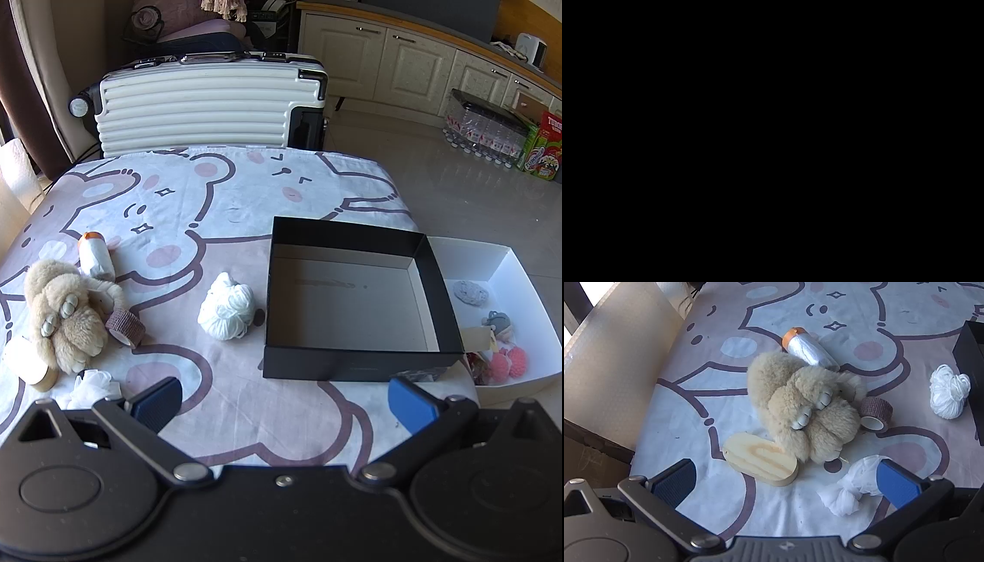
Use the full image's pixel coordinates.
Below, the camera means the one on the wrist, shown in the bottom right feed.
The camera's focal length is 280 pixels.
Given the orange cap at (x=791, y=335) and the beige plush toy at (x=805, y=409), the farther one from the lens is the orange cap.
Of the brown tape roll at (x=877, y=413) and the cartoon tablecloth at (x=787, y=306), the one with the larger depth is the cartoon tablecloth.
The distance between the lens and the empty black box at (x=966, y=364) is thirty-four centimetres.
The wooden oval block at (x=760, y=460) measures five centimetres across.
